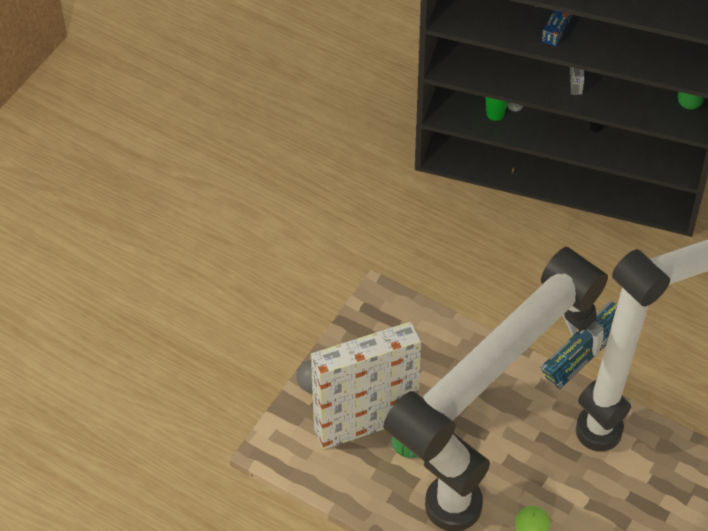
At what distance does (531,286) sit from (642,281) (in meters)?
1.723

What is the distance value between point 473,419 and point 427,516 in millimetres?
239

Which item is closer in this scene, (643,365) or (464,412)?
(464,412)

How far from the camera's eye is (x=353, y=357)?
358.8 cm

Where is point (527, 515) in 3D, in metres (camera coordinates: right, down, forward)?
(0.330, 0.476, 3.647)

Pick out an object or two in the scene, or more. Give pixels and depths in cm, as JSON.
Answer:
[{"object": "box", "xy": [577, 350], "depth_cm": 374.8}]

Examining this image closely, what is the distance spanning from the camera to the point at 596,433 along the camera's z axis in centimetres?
377.4

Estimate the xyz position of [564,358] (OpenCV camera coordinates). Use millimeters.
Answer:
(411, 183, 3748)

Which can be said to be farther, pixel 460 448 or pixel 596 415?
pixel 596 415

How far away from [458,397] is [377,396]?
42.0cm

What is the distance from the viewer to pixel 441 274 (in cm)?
511.5

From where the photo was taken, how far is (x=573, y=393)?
387.2cm

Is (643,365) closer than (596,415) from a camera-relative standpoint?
No

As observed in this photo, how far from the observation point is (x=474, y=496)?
369.9 cm

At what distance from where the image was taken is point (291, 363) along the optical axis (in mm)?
4957

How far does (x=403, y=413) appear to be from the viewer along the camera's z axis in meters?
3.270

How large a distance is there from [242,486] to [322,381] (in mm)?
1227

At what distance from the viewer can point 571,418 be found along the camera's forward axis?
151.14 inches
